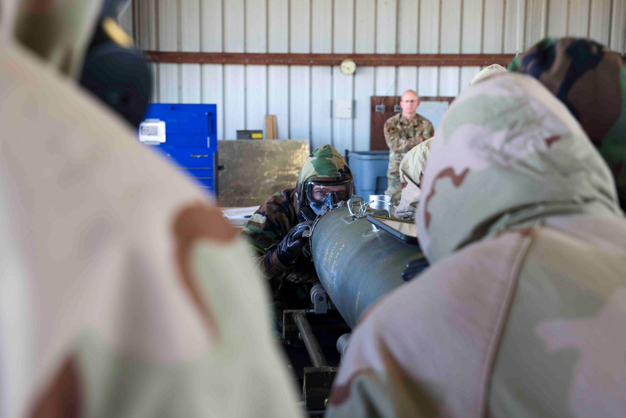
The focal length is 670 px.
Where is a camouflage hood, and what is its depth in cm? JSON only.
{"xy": [507, 166], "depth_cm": 111.4}
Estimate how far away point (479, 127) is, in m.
1.142
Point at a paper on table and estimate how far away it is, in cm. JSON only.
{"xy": [239, 212], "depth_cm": 409.5}
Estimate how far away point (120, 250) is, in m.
0.914
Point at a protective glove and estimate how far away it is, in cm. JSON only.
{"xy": [292, 243], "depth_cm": 233.7}
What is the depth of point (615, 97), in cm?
116.5
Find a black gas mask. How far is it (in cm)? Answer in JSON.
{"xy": [327, 193], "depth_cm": 248.4}
